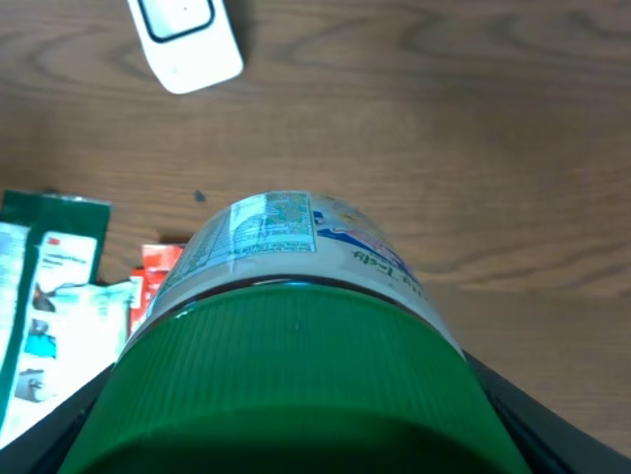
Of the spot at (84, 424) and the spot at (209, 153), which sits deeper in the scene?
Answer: the spot at (209, 153)
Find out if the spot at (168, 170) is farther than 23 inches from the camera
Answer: no
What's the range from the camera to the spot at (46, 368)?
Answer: 16.8 inches
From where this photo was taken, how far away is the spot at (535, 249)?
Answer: 16.7 inches
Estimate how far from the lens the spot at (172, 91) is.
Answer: 17.8 inches
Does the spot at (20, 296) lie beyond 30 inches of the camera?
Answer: no
